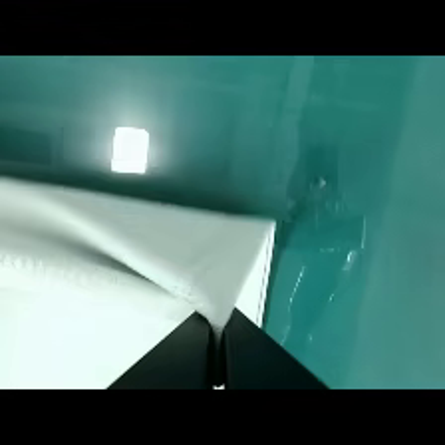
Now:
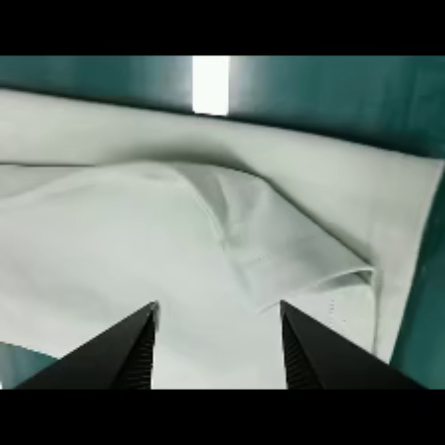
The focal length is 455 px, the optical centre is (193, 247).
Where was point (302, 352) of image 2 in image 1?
on the gripper
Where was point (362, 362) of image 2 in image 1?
on the gripper
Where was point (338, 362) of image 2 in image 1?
on the gripper
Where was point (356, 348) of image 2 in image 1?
on the gripper
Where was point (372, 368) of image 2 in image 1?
on the gripper
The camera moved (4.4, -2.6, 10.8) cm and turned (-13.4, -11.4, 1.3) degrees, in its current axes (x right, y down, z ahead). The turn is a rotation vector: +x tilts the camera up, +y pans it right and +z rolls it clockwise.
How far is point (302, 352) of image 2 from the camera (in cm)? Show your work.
Same point in image 1: it moves with the camera, so can't triangulate
Estimated depth ≈ 13.9 cm
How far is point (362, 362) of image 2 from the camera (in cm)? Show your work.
Same point in image 1: it moves with the camera, so can't triangulate
Estimated depth ≈ 11.6 cm
